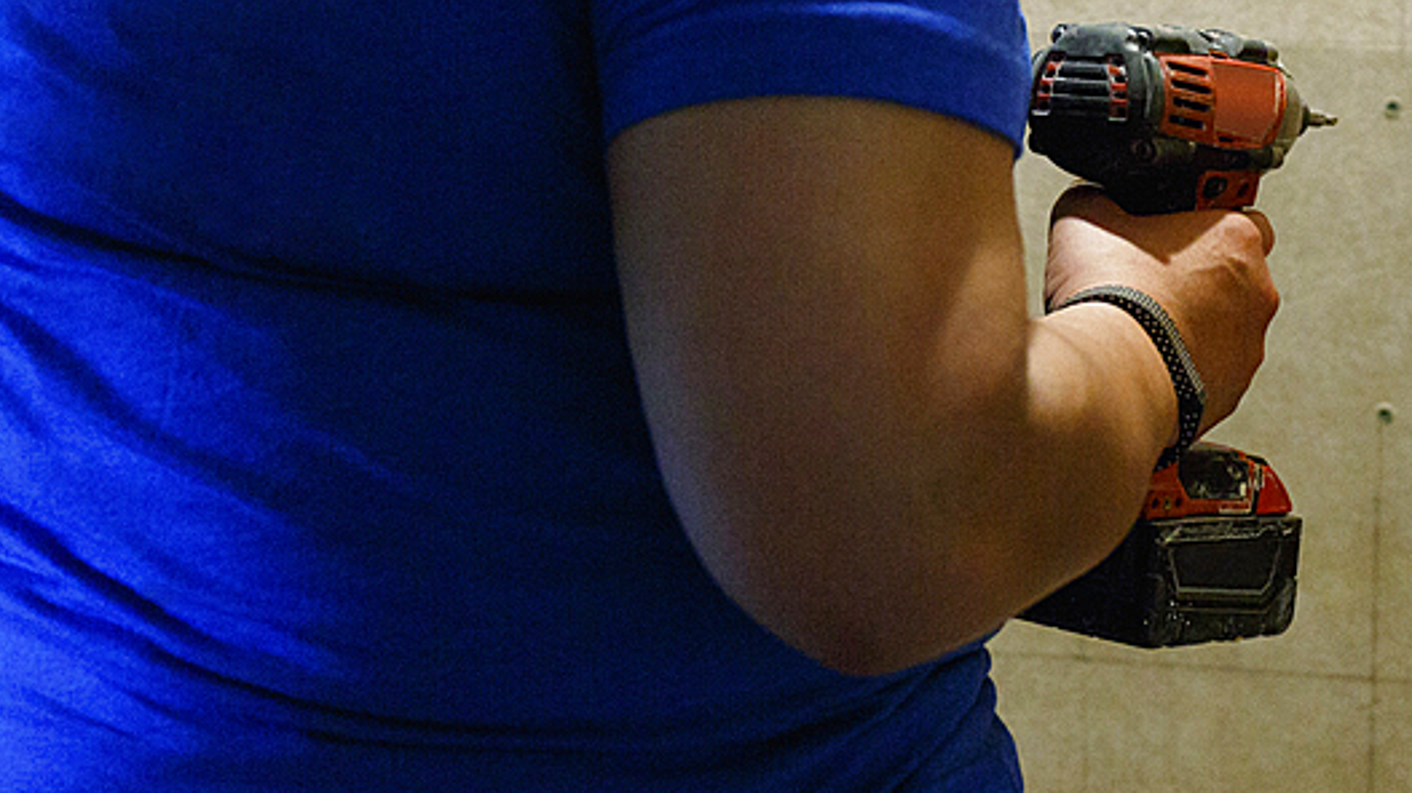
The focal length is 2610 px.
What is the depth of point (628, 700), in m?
0.767
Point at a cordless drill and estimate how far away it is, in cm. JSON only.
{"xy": [1180, 167], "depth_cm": 104.6}
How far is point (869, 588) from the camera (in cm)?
71.1
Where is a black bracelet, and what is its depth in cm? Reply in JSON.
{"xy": [1166, 349], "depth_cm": 88.1}
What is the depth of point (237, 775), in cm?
74.7
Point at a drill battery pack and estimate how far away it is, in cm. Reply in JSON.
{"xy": [1193, 561], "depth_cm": 108.6}
